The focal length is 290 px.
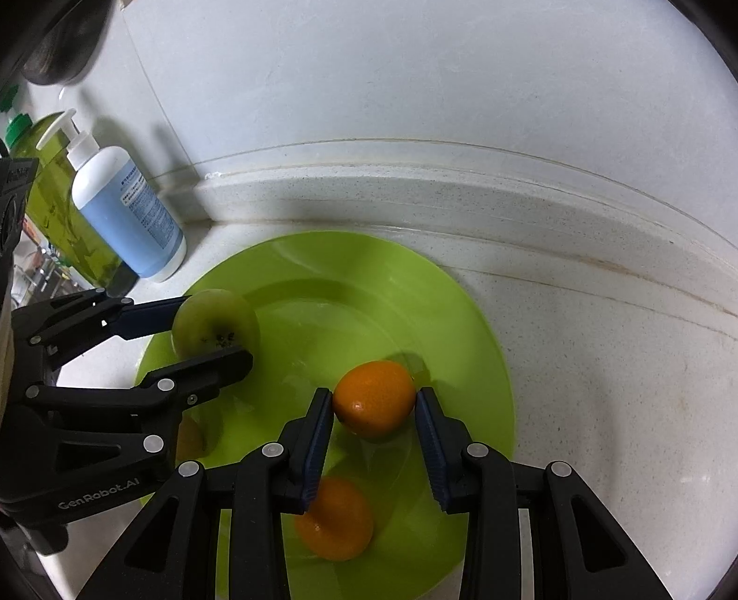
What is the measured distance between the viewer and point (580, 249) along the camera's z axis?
160 millimetres

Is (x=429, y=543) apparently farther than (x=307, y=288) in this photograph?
No

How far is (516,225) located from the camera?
0.547 feet

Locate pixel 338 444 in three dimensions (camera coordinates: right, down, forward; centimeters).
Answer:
(-1.5, 6.8, 12.5)

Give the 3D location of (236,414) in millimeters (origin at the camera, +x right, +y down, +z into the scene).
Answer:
(-74, 62, 139)

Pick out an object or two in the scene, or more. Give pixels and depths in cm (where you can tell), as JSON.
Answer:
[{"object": "lime green plate", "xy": [473, 333], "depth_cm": 12.9}, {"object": "green apple", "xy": [215, 323], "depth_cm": 12.3}, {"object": "blue pump bottle", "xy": [129, 208]}, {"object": "green bottle", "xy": [65, 216]}]

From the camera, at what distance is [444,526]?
3.44 inches

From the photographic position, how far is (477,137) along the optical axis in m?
0.141

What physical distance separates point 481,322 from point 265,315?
124 mm

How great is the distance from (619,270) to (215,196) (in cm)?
33.6

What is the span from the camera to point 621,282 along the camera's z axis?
0.151 m

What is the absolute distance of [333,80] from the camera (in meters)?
0.132

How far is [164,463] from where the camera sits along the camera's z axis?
2.37 inches

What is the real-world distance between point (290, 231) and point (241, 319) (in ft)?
0.358

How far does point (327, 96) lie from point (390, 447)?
0.195 metres

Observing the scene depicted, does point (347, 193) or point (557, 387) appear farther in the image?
point (347, 193)

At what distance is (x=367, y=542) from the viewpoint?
8.2cm

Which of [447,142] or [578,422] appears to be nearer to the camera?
[578,422]
